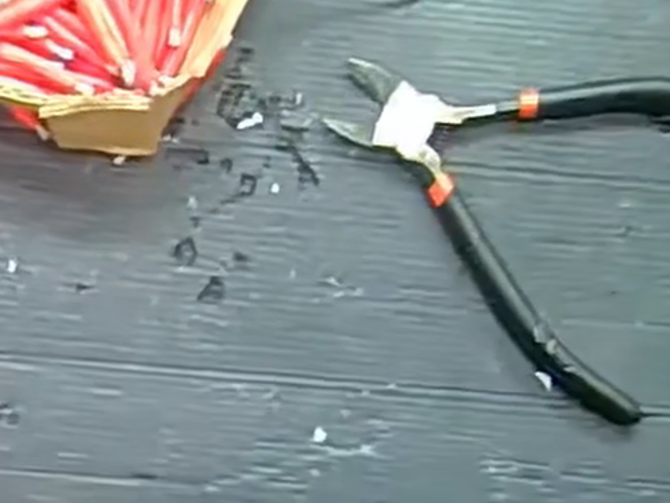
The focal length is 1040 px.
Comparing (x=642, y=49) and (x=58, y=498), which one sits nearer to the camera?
(x=58, y=498)

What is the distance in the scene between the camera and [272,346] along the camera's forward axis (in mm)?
359

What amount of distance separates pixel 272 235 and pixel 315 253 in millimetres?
16

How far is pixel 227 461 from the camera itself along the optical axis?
0.351m

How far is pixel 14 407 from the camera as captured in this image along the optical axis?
350mm

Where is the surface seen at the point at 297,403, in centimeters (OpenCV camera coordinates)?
(-1.3, 5.3, 35.7)

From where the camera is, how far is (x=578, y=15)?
1.271 ft

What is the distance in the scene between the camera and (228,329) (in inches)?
14.14

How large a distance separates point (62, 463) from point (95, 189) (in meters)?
0.095

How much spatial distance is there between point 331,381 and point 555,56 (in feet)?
0.464

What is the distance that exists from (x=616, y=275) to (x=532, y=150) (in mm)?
53

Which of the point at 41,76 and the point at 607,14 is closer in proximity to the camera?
the point at 41,76

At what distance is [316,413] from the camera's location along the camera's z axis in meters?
0.358

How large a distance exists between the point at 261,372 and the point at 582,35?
0.167 metres

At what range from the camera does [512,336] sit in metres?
0.365

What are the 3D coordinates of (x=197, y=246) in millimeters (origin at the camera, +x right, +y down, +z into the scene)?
(-48, -1, 363)

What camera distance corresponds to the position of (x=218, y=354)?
35.8cm

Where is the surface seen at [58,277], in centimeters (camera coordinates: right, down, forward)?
(-9.6, 0.9, 35.9)

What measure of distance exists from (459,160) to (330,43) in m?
0.062

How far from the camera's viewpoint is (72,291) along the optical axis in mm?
358
